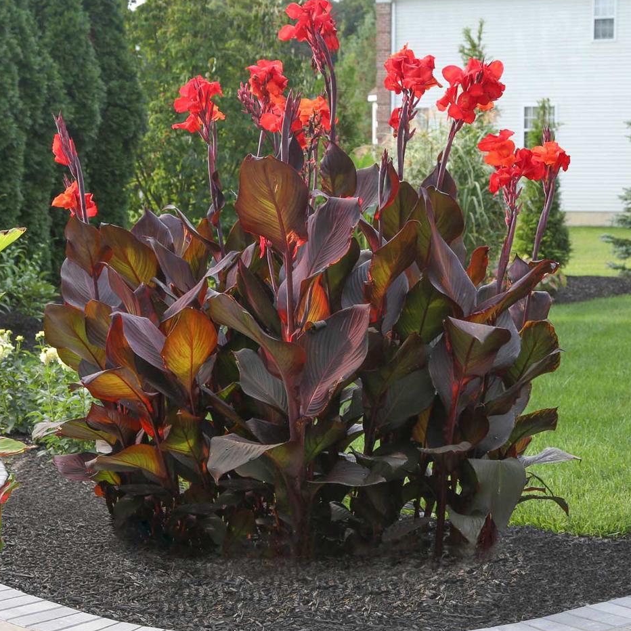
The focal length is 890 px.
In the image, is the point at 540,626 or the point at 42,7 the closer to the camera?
the point at 540,626

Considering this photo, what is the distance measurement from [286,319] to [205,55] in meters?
9.17

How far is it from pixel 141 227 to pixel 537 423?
5.20 feet

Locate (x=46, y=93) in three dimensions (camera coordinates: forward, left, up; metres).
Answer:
(8.07, 2.43, 2.01)

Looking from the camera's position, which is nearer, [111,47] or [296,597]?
[296,597]

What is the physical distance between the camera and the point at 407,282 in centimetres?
287

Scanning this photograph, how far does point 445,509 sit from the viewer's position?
292cm

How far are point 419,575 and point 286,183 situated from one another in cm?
131

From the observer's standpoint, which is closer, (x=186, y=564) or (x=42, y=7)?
(x=186, y=564)

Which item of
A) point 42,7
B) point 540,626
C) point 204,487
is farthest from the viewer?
point 42,7

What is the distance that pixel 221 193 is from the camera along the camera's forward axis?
9.75ft

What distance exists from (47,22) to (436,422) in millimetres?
7209

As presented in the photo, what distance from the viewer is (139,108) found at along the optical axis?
9.47 metres

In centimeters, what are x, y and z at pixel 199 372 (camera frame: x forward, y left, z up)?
(288, 37, -18)

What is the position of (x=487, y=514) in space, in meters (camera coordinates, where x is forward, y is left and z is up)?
(2.78, -0.53, -0.62)

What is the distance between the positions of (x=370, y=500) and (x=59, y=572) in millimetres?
1044

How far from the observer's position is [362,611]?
263cm

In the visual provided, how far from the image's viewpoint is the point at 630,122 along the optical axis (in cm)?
1192

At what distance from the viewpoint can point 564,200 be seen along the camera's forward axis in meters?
21.8

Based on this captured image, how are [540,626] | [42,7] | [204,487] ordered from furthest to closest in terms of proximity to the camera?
[42,7] → [204,487] → [540,626]

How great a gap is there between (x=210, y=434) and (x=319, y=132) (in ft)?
3.77

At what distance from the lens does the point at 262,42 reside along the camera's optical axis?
1165 centimetres

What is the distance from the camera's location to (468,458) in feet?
9.26
